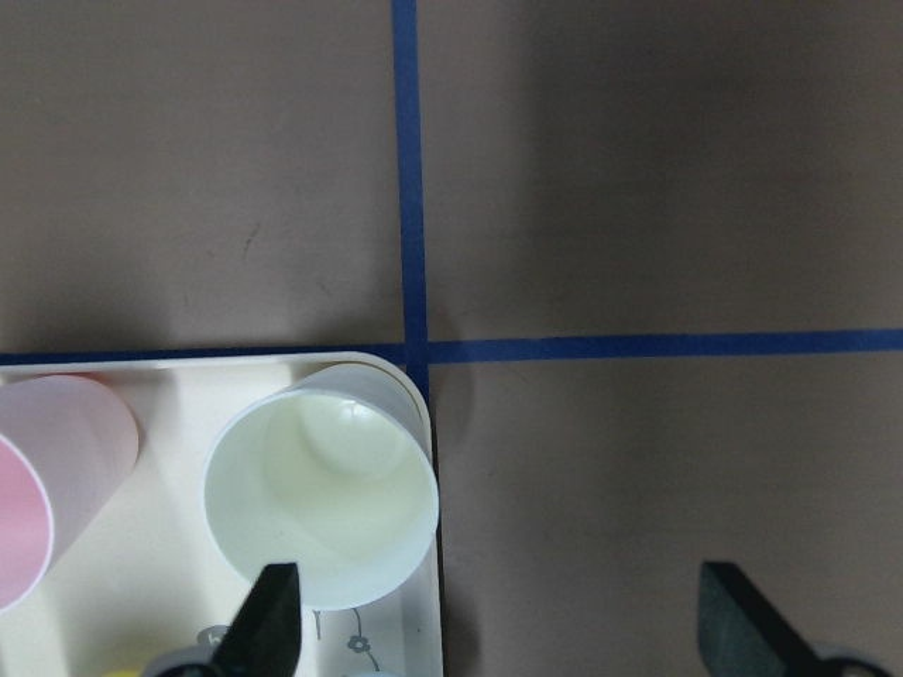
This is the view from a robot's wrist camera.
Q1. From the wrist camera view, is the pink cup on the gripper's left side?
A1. yes

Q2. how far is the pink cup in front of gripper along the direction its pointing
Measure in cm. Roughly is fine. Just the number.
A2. 8

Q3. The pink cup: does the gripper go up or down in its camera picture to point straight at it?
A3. up

